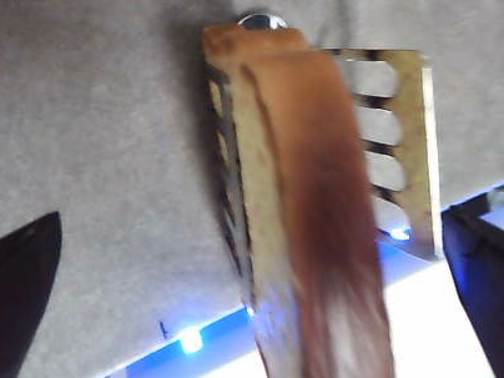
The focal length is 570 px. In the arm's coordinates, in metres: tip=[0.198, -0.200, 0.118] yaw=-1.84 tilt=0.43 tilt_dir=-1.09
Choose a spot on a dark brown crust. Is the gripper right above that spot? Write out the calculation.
Dark brown crust: pixel (312, 187)
Where the gripper would land: (253, 227)
Gap right in the image ≈ 0.001 m
Gap up in the image ≈ 0.015 m
Image right, in the arm's axes = (cos(yaw), sin(yaw)) = (cos(-1.84), sin(-1.84)) = (-0.266, -0.964)
Image up, in the arm's axes = (-sin(yaw), cos(yaw)) = (0.964, -0.266)
Move = gap right × image right + gap up × image up = 0.001 × (-0.266, -0.964) + 0.015 × (0.964, -0.266) = (0.014, -0.005) m
Goal = tip + move = (0.198, -0.200) + (0.014, -0.005) = (0.212, -0.205) m
Length of the move = √(0.014² + (-0.005)²) = 0.015 m
Lined up (within 0.02 m)? 0.015 < 0.02, so yes
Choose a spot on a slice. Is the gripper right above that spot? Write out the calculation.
Slice: pixel (307, 226)
Where the gripper would land: (253, 227)
Gap right in the image ≈ 0.000 m
Gap up in the image ≈ 0.008 m
Image right, in the arm's axes = (cos(yaw), sin(yaw)) = (cos(-1.84), sin(-1.84)) = (-0.266, -0.964)
Image up, in the arm's axes = (-sin(yaw), cos(yaw)) = (0.964, -0.266)
Move = gap right × image right + gap up × image up = 0.000 × (-0.266, -0.964) + 0.008 × (0.964, -0.266) = (0.008, -0.002) m
Goal = tip + move = (0.198, -0.200) + (0.008, -0.002) = (0.206, -0.202) m
Length of the move = √(0.008² + (-0.002)²) = 0.008 m
Lined up (within 0.02 m)? 0.008 < 0.02, so yes
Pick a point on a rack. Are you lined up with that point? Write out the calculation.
Rack: pixel (397, 141)
Where the gripper would land: (253, 227)
Gap right in the image ≈ 0.087 m
Gap up in the image ≈ 0.008 m
Image right, in the arm's axes = (cos(yaw), sin(yaw)) = (cos(-1.84), sin(-1.84)) = (-0.266, -0.964)
Image up, in the arm's axes = (-sin(yaw), cos(yaw)) = (0.964, -0.266)
Move = gap right × image right + gap up × image up = 0.087 × (-0.266, -0.964) + 0.008 × (0.964, -0.266) = (-0.015, -0.086) m
Goal = tip + move = (0.198, -0.200) + (-0.015, -0.086) = (0.183, -0.286) m
Length of the move = √((-0.015)² + (-0.086)²) = 0.087 m
Lined up (within 0.02 m)? 0.087 ≥ 0.02, so no
